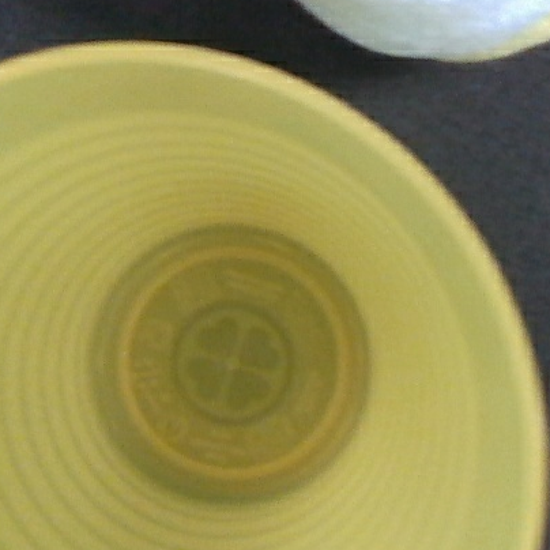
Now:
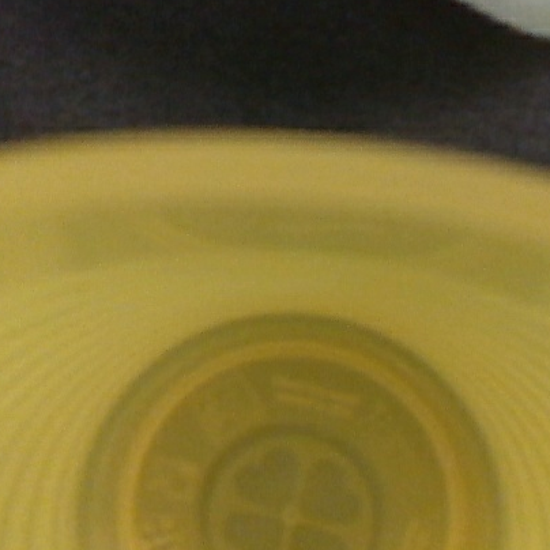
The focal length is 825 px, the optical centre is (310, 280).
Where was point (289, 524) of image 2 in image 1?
[231, 369]
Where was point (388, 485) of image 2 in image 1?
[298, 344]
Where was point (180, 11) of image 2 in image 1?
[169, 25]
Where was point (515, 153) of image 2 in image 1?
[390, 126]
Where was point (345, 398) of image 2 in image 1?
[271, 286]
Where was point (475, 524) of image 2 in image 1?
[354, 371]
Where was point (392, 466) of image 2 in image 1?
[301, 332]
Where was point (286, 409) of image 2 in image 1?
[232, 292]
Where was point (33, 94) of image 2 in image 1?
hidden
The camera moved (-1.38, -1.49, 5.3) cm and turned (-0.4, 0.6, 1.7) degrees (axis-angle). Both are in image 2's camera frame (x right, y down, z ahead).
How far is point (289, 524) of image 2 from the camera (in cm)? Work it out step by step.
Same point in image 1: (231, 369)
Lens distortion: small
Corrected for the turn = (231, 369) rotated by (0.4, -0.6, -1.7) degrees = (225, 366)
Parallax in y = 366 − 524 = -158 px
Pixels from centre = 366 − 280 = 86 px
Depth = (focal length × move down − pixels from centre × move ahead) / parallax = (825 × (-1.49) − 86 × 5.3) / (-158) = (-1229.25 − 455.8) / (-158) = -1685.05 / (-158) = 10.7 cm
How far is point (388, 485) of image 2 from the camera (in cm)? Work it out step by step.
Same point in image 1: (298, 344)
Lens distortion: small
Corrected for the turn = (298, 344) rotated by (0.4, -0.6, -1.7) degrees = (291, 339)
Parallax in y = 339 − 485 = -146 px
Pixels from centre = 339 − 280 = 59 px
Depth = (focal length × move down − pixels from centre × move ahead) / parallax = (825 × (-1.49) − 59 × 5.3) / (-146) = (-1229.25 − 312.7) / (-146) = -1541.95 / (-146) = 10.6 cm
